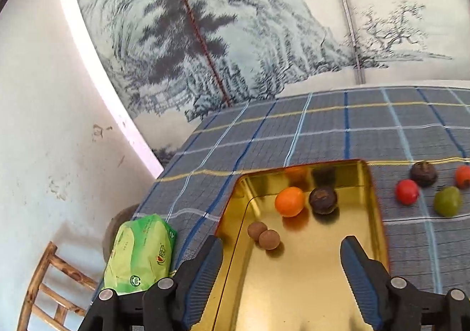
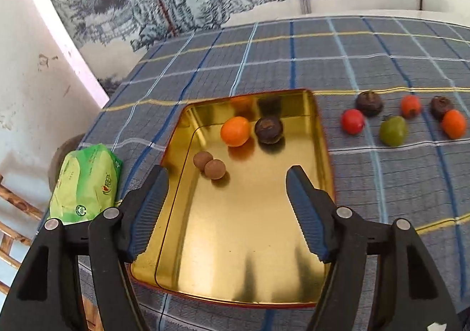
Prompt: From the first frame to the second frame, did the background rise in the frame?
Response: yes

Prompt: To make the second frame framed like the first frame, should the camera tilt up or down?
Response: up

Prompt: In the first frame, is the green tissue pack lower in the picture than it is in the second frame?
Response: yes

